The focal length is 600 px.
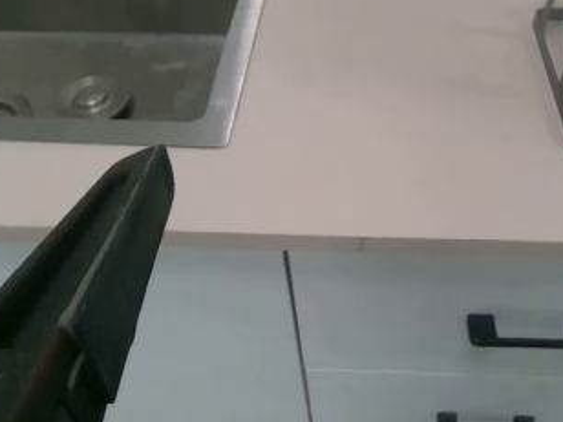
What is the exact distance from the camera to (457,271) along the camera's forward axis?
0.395 metres

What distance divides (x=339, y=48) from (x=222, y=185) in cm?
15.9

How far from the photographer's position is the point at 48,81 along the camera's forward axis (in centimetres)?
77.2

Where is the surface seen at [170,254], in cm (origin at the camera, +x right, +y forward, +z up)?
(-7.3, 41.0, -2.9)

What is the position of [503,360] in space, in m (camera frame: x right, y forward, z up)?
(0.199, 0.518, -0.135)

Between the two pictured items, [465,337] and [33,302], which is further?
[465,337]

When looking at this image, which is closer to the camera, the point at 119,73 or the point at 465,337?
the point at 465,337

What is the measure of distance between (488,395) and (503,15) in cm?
37.4

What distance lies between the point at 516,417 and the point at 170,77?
22.70 inches

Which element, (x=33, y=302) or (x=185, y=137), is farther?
(x=185, y=137)

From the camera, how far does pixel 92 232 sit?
10.5 centimetres

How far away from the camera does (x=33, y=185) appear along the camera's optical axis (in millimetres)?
401

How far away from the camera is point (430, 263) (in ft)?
1.279

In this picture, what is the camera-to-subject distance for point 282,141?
40.5 centimetres

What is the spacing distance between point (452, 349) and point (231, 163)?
0.861ft

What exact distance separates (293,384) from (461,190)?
322 mm

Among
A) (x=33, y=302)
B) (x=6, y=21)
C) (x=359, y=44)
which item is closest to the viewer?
(x=33, y=302)

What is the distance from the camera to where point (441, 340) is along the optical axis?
493mm

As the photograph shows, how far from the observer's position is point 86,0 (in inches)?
30.58

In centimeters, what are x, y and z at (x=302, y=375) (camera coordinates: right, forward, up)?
(2.1, 59.2, -16.2)

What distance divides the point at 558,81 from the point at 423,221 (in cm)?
16.7

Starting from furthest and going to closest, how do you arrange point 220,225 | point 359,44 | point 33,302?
point 359,44 → point 220,225 → point 33,302

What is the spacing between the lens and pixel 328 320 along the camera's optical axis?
0.478m
